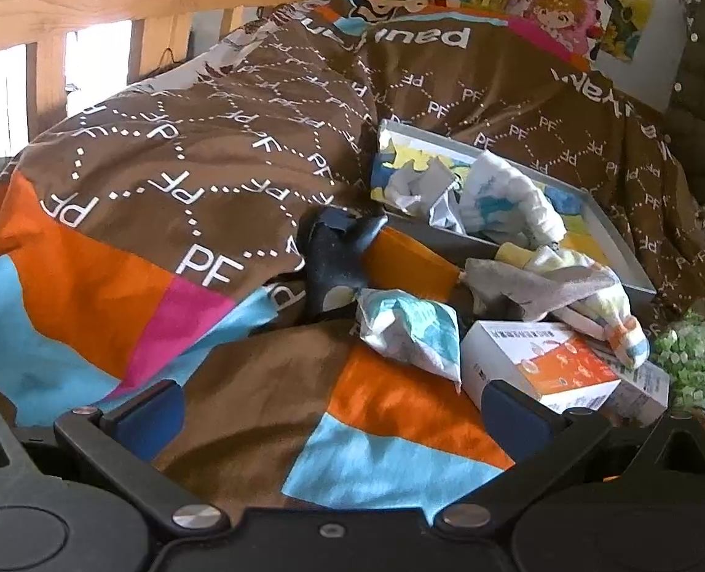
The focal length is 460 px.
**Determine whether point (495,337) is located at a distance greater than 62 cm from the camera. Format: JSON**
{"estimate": false}

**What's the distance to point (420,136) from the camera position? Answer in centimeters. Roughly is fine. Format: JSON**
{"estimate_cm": 62}

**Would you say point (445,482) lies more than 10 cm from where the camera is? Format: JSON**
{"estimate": true}

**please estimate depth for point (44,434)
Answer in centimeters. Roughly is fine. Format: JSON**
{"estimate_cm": 8}

